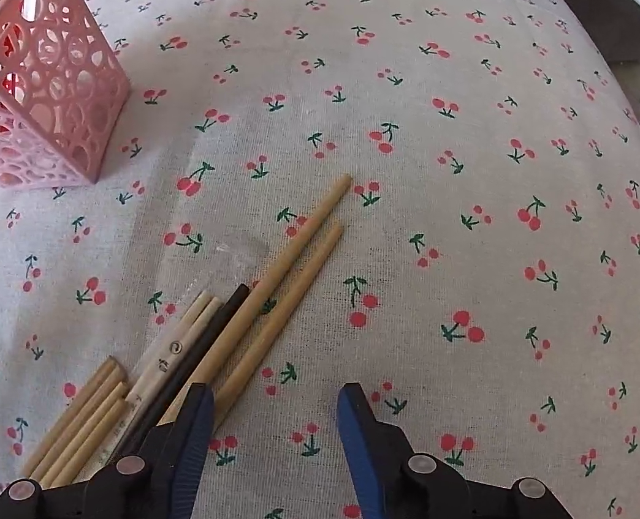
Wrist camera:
1. the point at (67, 112) vs the point at (206, 55), which is further away
The point at (206, 55).
2. What's the 3D distance the point at (206, 55) to the point at (520, 159)?
About 6.8 inches.
3. I'd like the distance from the camera to the point at (425, 257).
About 5.6 inches.
4. Check whether the point at (460, 93) lies at a greater depth than the point at (315, 314).
Yes.
5. the depth at the point at (520, 159)?
About 6.4 inches.
6. need distance the point at (425, 257) to the point at (156, 309)
About 4.2 inches.
